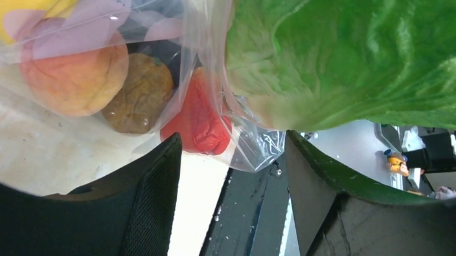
How far forward of the tool tip is the bag at (82,21), along the tool axis?
About 5.3 cm, forward only.
At what distance from the camera does the green lettuce at (366,33) appear?
It's roughly 8.4 cm from the lens.
Exercise: find the lateral displacement from the fingertips to the green lettuce at (366,33).
4.0 cm to the right to line up with the green lettuce at (366,33).
Is the gripper more to the left than the bag at (82,21) is?
no
